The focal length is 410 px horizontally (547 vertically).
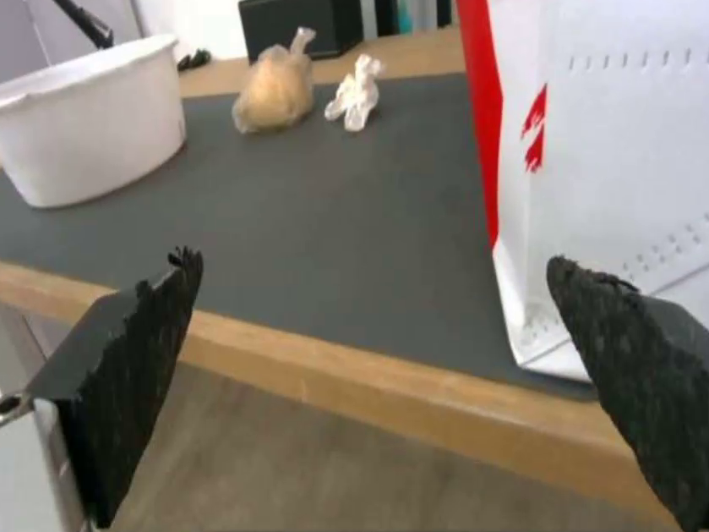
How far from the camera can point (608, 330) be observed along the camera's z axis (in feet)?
0.320

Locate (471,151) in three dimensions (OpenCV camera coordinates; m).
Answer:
(0.100, -0.073, 0.358)

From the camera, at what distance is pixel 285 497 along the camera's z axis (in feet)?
3.761

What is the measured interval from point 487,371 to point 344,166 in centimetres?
22.1

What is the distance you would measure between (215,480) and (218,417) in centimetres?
18.9

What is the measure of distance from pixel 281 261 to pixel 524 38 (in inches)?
7.52

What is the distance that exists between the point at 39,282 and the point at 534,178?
35.9cm

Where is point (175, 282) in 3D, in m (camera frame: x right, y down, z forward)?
(-0.047, 0.003, 0.106)

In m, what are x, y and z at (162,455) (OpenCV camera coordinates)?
(-0.622, 0.460, 1.309)

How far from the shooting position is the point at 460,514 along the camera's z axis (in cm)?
102.2

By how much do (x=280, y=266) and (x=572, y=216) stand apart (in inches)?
7.41

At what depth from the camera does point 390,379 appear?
203 mm

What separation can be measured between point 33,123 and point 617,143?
0.467 m

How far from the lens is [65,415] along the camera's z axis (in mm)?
69

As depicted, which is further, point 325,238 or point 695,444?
point 325,238

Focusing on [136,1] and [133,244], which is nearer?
[133,244]

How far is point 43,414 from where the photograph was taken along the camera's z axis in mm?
67

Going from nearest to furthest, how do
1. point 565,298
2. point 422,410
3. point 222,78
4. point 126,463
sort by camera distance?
point 126,463 → point 565,298 → point 422,410 → point 222,78

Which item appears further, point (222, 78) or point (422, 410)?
point (222, 78)

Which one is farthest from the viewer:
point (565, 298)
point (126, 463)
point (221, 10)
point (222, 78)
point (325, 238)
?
point (221, 10)

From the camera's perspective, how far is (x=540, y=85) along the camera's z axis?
136mm

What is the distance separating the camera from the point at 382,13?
3.077ft

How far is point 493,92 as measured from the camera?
168mm
